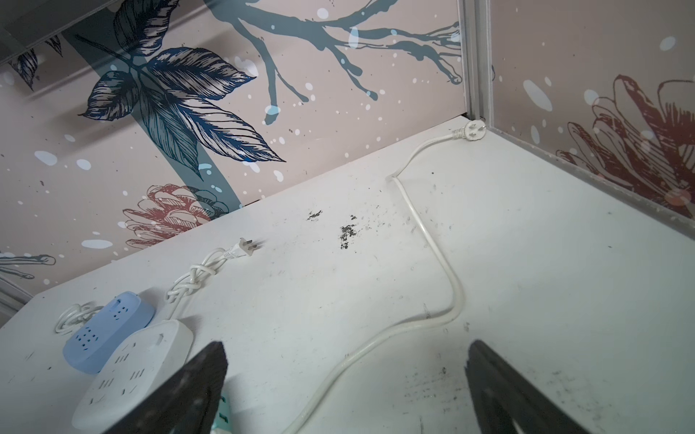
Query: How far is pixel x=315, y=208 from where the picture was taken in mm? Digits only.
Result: 439
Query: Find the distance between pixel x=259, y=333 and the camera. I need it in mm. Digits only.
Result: 283
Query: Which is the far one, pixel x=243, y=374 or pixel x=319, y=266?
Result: pixel x=319, y=266
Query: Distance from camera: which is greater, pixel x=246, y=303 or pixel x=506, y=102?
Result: pixel x=506, y=102
